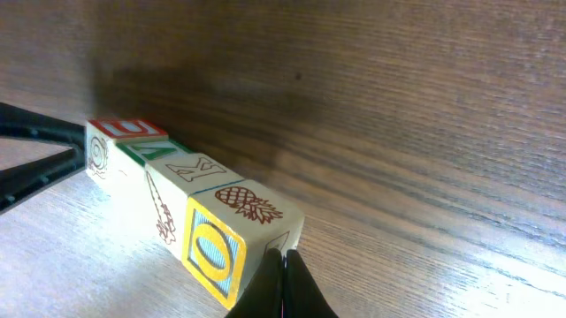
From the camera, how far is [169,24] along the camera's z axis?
14.9 centimetres

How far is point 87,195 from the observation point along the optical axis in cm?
20.8

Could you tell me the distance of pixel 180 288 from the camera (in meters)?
0.192

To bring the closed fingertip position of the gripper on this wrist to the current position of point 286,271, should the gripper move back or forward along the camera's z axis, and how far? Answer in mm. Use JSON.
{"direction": "back", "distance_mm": 19}

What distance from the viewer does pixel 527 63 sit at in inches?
3.88

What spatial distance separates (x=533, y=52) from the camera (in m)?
0.097

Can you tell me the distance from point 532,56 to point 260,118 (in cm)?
10.7

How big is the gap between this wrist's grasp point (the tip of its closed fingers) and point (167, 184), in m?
0.050

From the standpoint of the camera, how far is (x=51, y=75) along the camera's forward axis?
19.3 cm

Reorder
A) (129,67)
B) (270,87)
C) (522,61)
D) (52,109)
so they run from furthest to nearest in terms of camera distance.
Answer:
1. (52,109)
2. (129,67)
3. (270,87)
4. (522,61)

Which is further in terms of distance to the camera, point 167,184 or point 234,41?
point 234,41

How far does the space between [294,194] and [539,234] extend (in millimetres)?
99

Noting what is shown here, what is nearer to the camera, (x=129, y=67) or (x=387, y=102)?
(x=387, y=102)

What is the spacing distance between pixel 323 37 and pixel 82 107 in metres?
0.164

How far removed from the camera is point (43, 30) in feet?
0.611

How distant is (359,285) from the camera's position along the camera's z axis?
0.464 feet

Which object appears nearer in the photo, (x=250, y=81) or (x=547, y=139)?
(x=547, y=139)

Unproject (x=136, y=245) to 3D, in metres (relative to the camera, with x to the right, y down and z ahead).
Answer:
(-0.100, 0.061, 0.199)

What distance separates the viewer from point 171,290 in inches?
7.71

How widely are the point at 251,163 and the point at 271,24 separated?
2.66 inches

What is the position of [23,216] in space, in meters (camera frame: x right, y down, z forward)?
(-0.224, 0.052, 0.248)

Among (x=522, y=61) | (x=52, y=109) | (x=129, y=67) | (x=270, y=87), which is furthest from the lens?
(x=52, y=109)

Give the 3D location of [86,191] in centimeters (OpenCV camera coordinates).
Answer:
(-14.1, 2.4, 20.7)

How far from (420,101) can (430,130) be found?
1.2cm

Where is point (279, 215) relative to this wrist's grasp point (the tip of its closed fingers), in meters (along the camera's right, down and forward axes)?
(0.000, -0.015, 0.005)

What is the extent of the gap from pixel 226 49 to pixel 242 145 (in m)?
0.048

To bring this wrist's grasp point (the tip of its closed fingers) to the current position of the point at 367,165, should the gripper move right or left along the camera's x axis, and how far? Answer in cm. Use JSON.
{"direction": "right", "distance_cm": 3.9}
